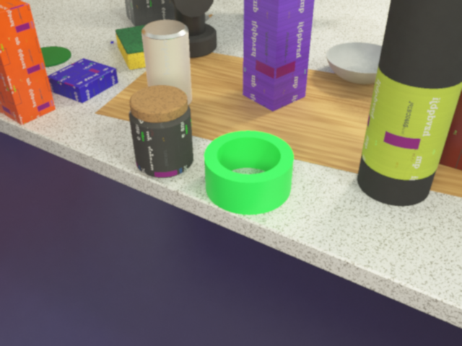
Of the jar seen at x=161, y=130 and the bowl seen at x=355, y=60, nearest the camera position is the jar.
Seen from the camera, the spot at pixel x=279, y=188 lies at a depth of fifty-eight centimetres.
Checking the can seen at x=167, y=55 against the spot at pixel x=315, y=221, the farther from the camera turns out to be the can seen at x=167, y=55.
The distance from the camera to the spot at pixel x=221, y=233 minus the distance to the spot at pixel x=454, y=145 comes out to one hundred one centimetres.
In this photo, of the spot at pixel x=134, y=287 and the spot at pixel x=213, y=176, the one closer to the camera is the spot at pixel x=213, y=176.
